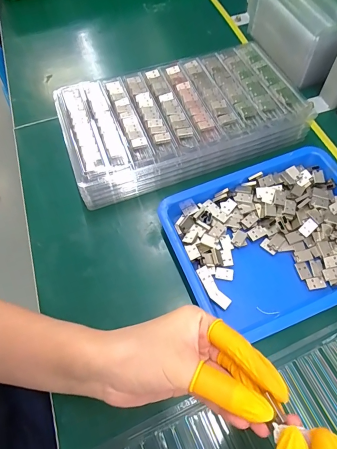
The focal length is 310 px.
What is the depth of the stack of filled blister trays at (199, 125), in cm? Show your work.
Opposite edges: (73, 172), (310, 103)
Actual span ~ 32.6 cm
Span in pixels = sqrt((310 - 73)**2 + (172 - 103)**2) = 247 px
Depth = focal length * actual span / span in pixels = 310 * 32.6 / 247 = 40.9 cm
